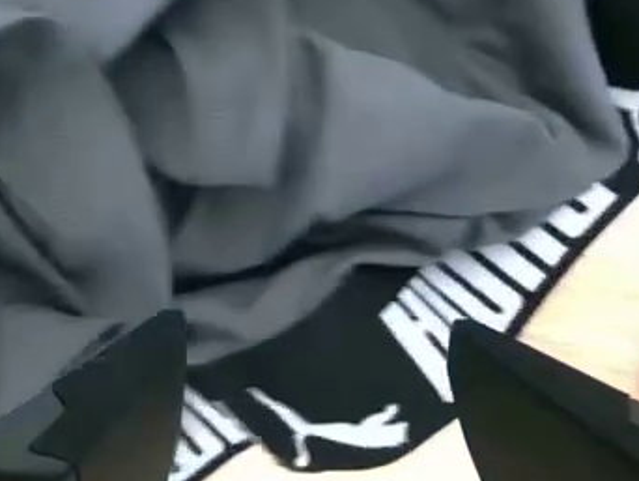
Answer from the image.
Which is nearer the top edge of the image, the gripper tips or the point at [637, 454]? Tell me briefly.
The gripper tips are nearer the top of the image than the point at [637, 454].

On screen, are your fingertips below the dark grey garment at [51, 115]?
Yes.

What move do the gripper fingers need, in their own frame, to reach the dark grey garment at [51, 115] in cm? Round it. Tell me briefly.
Looks like 5 centimetres left, 4 centimetres up and 3 centimetres forward.

